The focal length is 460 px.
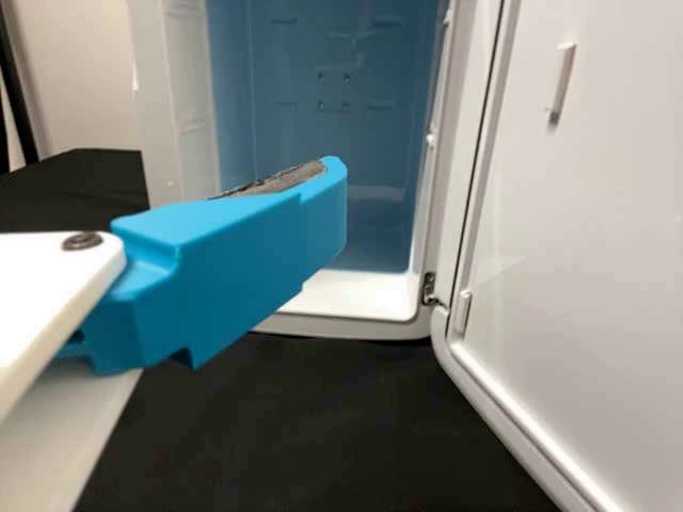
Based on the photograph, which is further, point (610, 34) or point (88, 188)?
point (88, 188)

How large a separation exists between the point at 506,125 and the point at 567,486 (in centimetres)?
22.2

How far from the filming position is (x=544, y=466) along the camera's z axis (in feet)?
0.96

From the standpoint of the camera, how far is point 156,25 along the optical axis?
356 millimetres

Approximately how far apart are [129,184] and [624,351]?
2.817 feet

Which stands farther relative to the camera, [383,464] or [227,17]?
[227,17]

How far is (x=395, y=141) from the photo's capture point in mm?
557

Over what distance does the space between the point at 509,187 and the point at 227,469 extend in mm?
264

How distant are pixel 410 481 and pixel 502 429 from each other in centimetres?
7.7

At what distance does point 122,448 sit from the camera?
1.088ft

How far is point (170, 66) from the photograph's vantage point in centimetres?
36.9

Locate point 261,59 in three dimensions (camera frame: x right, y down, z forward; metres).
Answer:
(-0.087, -0.229, 0.542)

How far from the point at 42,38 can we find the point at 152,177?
94.9 cm

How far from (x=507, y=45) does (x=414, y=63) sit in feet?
0.83

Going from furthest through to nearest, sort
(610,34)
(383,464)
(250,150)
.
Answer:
1. (250,150)
2. (383,464)
3. (610,34)

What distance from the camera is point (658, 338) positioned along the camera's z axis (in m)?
0.21

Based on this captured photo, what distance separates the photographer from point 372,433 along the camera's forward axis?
0.34 metres

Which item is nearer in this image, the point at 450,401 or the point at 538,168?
the point at 538,168

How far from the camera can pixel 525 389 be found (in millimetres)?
307

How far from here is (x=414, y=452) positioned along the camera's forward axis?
0.33m

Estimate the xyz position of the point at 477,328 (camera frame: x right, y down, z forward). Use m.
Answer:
(0.105, 0.054, 0.350)

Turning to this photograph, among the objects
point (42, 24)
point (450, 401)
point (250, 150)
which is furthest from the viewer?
point (42, 24)

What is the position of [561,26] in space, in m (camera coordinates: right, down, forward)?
(0.119, -0.122, 0.249)
